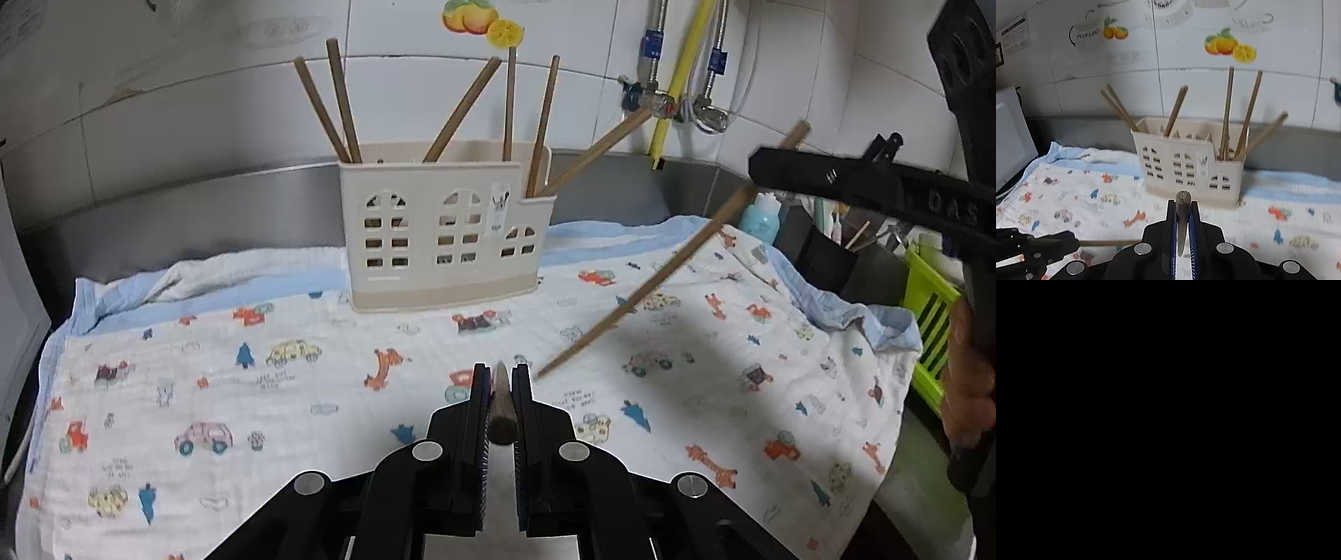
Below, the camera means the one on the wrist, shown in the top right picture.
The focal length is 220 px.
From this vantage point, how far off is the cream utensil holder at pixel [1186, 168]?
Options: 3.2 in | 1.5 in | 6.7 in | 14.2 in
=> 14.2 in
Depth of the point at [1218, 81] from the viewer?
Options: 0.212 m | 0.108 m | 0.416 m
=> 0.416 m
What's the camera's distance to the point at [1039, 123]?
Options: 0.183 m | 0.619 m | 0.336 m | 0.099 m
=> 0.619 m
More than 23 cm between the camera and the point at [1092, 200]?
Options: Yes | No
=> Yes
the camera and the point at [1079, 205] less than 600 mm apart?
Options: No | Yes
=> Yes
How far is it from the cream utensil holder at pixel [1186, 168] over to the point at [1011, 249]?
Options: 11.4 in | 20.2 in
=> 11.4 in
